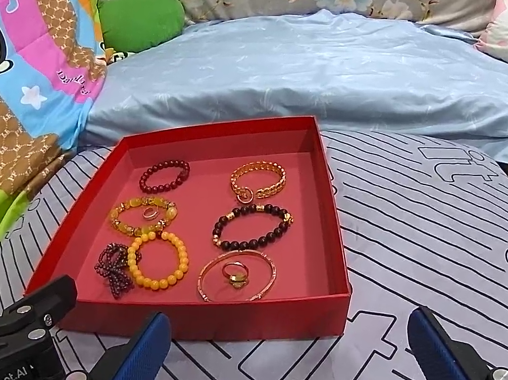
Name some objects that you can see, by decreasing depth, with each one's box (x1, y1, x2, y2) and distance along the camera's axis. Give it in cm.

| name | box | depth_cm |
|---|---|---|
| gold bangle | [230, 161, 286, 204] | 31.2 |
| gold bangle | [109, 197, 178, 237] | 29.3 |
| black bead bracelet | [213, 204, 294, 250] | 27.7 |
| gold bangle | [127, 231, 189, 290] | 23.2 |
| gold ring | [221, 261, 249, 289] | 23.2 |
| red tray | [26, 117, 350, 340] | 16.4 |

